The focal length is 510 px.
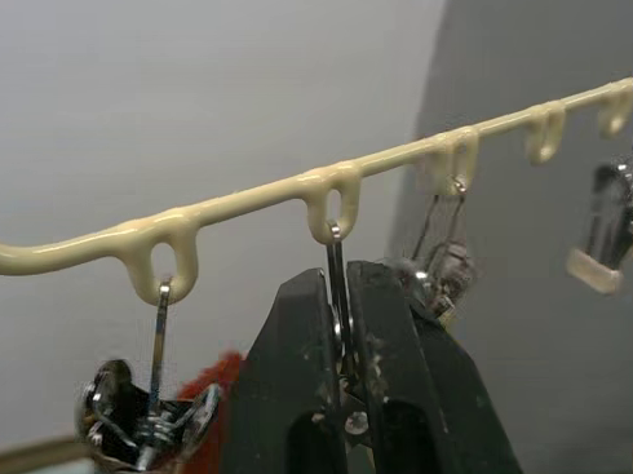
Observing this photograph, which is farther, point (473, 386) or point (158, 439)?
point (158, 439)

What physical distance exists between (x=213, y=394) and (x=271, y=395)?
39 millimetres

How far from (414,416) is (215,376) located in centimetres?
5.7

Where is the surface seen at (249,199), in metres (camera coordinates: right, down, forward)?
(-0.013, -0.007, 0.102)

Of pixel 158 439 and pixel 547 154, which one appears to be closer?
pixel 158 439

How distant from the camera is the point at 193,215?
98 mm

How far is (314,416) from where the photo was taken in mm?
66

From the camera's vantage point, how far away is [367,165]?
0.115 meters

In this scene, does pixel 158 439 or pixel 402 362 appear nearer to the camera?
pixel 402 362

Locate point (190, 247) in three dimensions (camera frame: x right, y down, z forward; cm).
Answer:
(-2.4, 0.2, 9.8)

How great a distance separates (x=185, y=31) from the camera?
717 mm

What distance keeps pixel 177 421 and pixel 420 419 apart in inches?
2.39

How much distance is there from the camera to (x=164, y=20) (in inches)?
27.43

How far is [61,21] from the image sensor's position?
0.639 metres

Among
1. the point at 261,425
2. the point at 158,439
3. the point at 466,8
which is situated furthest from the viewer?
the point at 466,8

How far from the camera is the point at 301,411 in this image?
0.216 ft

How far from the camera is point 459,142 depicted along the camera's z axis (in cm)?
12.6

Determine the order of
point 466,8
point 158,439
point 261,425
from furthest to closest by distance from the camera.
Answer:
1. point 466,8
2. point 158,439
3. point 261,425

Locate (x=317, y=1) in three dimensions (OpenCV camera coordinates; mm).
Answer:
(1, -356, 784)

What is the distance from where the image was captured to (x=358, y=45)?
0.857 meters

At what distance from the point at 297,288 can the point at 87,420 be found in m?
0.056

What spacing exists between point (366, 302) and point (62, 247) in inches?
2.29
